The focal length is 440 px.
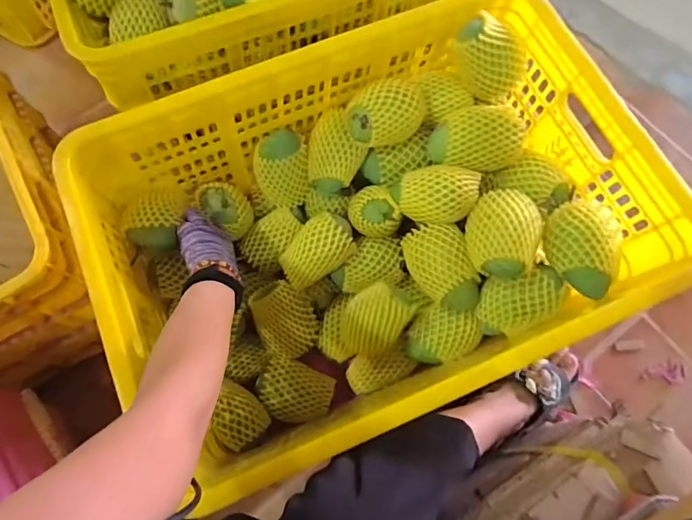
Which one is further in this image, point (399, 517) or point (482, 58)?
point (482, 58)

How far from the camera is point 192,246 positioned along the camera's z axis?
51.3cm

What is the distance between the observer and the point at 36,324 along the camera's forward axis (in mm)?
488

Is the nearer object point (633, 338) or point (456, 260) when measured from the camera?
point (456, 260)

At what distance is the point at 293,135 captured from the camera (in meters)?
0.59

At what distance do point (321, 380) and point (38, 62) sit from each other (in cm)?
89.5

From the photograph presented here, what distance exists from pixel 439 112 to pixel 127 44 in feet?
1.31

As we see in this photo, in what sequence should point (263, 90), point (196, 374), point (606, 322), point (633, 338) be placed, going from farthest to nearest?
point (633, 338) > point (263, 90) > point (606, 322) > point (196, 374)

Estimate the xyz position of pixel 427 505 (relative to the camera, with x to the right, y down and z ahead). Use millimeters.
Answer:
(69, 214, 388)

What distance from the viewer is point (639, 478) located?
0.44m

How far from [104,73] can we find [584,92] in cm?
57.8

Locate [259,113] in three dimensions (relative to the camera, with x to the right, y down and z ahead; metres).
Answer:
(-0.112, -0.185, 0.550)

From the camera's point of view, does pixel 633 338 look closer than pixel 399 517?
No

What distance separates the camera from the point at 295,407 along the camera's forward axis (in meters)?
0.60

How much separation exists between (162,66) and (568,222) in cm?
53.8

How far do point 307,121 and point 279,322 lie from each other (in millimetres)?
285

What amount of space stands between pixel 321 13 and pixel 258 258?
34.4cm

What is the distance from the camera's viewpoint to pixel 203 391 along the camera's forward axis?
1.059 ft

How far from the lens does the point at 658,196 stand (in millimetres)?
501

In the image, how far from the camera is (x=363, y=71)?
1.888 ft

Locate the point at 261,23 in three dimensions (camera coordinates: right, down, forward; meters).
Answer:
(-0.111, -0.303, 0.559)

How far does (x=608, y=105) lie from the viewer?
519mm

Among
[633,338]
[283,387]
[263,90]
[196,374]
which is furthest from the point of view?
[633,338]
